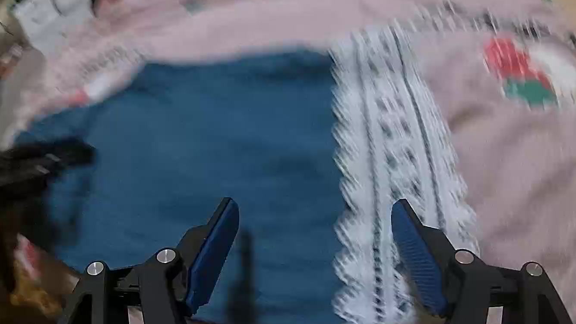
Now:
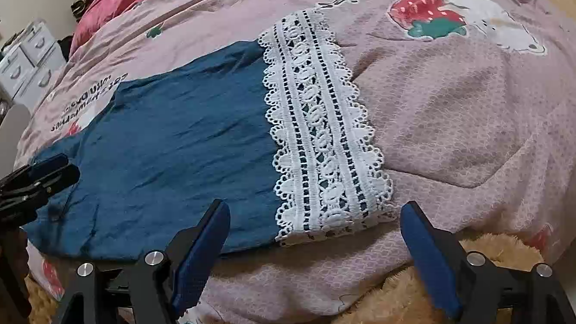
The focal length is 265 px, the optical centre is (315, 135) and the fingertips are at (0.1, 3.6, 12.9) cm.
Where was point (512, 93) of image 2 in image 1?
out of view
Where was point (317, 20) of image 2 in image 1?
[409, 49]
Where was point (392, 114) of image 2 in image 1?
[488, 196]
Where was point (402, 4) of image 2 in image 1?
[492, 51]
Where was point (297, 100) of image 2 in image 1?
[381, 149]
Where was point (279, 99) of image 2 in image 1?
[356, 143]
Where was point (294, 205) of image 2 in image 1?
[363, 295]
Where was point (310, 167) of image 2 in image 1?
[383, 244]
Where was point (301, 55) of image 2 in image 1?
[388, 92]
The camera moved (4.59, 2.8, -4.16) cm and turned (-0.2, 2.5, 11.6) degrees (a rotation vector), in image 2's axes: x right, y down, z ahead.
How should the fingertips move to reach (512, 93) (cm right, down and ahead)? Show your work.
Same point in image 1: out of view, so can't triangulate
Depth by eye ≈ 15.2 cm
Right of the camera ≈ 14.4 cm
Down from the camera ≈ -3.1 cm
Offset = (right, down, depth) - fingertips = (14.4, -3.1, 15.2) - (0.1, 3.6, 12.9) = (14.3, -6.7, 2.3) cm
Is that point where the fingertips would close? no
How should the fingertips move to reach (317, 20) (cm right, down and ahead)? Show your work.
Same point in image 1: (409, 49)
Lens distortion: too large to triangulate
Depth by eye ≈ 23.0 cm
Right of the camera ≈ 0.2 cm
Down from the camera ≈ -10.7 cm
Offset = (right, down, depth) - fingertips = (0.2, -10.7, 23.0) - (0.1, 3.6, 12.9) = (0.1, -14.3, 10.1) cm
Is that point where the fingertips would close? no
